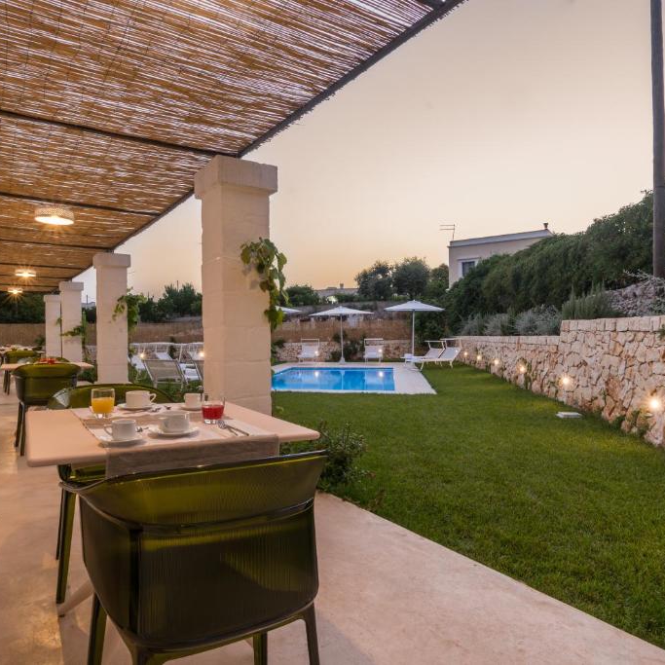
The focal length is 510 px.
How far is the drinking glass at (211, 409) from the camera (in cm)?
216.4
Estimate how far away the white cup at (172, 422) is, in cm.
189.0
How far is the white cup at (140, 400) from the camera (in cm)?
241.4
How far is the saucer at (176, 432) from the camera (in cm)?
188.0
